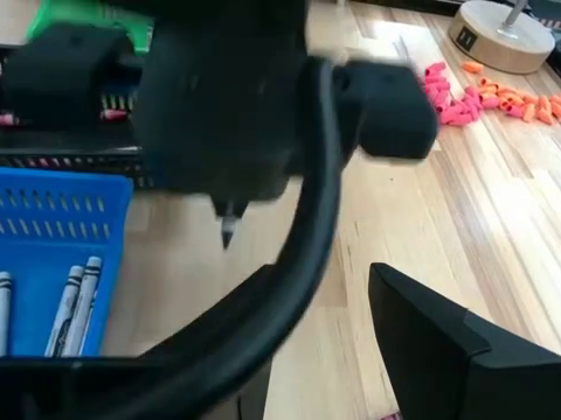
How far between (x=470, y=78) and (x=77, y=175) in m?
0.465

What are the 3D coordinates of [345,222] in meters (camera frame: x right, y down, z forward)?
(0.052, 0.010, 0.304)

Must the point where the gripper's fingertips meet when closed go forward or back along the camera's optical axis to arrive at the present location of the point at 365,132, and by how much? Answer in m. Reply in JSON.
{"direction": "forward", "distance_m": 0.052}

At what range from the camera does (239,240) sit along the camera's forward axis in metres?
0.277

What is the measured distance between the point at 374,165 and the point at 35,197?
10.44 inches

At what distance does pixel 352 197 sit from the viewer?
1.053 feet

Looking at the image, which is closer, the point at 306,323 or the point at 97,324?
the point at 97,324

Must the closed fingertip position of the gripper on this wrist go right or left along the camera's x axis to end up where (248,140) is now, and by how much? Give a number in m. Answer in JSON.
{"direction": "left", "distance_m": 0.023}

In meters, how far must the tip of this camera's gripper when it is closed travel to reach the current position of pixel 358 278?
0.174

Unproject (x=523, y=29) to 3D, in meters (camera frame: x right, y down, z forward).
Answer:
(0.338, -0.252, 0.513)

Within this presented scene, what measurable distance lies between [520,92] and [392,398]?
419 millimetres

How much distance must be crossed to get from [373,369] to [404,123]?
0.158m

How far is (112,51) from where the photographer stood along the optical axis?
0.168 m

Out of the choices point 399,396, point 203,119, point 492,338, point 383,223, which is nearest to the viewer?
point 492,338

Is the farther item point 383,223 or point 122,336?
point 383,223

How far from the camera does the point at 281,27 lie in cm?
12.1

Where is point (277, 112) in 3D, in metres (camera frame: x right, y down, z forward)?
(-0.001, -0.028, 0.109)

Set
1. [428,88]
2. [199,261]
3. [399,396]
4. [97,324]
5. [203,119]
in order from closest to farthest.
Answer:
[399,396] < [203,119] < [97,324] < [199,261] < [428,88]

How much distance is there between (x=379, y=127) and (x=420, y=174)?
21.3cm

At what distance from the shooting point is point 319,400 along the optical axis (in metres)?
0.220

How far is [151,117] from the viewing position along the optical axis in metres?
0.111

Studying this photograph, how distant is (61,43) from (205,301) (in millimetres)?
161

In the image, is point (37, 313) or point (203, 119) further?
point (37, 313)

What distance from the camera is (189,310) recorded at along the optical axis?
241mm

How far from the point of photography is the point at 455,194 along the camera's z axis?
1.132ft

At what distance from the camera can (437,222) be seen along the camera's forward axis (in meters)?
0.321

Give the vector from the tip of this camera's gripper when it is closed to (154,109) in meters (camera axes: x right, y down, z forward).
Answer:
(-0.050, -0.048, 0.002)
